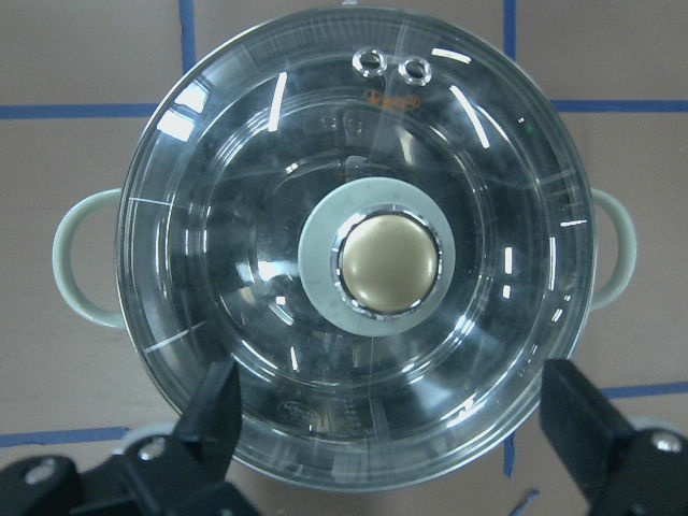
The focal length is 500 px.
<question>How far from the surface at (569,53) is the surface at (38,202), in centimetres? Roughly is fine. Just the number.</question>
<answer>41</answer>
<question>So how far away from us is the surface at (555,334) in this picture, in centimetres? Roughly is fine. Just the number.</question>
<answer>26</answer>
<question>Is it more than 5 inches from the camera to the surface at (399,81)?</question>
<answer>Yes.</answer>
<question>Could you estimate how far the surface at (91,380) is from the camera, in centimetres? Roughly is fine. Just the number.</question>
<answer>37</answer>
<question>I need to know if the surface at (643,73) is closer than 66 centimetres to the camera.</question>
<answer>Yes.</answer>
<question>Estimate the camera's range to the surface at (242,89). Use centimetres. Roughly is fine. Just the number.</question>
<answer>25</answer>
